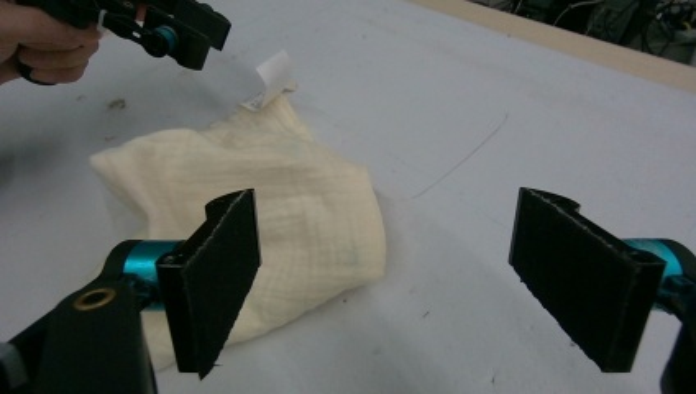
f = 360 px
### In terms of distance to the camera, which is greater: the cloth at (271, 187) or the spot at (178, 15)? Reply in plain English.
Measured from the camera, the farther of the cloth at (271, 187) and the spot at (178, 15) is the spot at (178, 15).

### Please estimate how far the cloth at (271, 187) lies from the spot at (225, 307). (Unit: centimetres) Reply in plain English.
Taking depth into account, the cloth at (271, 187) and the spot at (225, 307) are 12.6cm apart.

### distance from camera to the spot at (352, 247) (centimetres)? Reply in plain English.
The depth of the spot at (352, 247) is 19.2cm.

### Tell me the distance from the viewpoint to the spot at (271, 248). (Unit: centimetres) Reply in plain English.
Along the camera's viewing axis, the spot at (271, 248) is 19.8cm out.

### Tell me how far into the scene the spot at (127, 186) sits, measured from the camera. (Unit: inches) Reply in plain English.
In camera coordinates, the spot at (127, 186) has a depth of 6.6in.

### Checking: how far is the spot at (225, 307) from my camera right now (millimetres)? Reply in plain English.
The depth of the spot at (225, 307) is 81mm.

